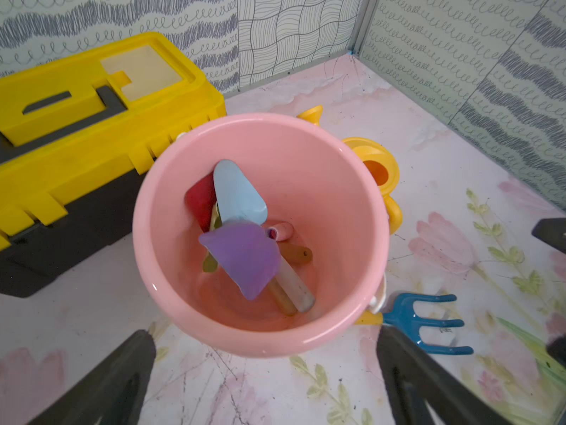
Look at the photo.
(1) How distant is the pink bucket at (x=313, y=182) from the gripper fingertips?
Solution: approx. 22.0 cm
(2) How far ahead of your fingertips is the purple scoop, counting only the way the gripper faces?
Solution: approx. 11.9 cm
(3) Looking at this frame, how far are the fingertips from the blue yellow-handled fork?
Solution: approx. 31.8 cm
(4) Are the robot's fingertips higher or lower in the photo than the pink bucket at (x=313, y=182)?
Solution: lower
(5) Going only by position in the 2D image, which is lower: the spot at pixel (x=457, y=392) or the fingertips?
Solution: the spot at pixel (x=457, y=392)
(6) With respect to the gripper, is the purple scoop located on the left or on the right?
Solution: left
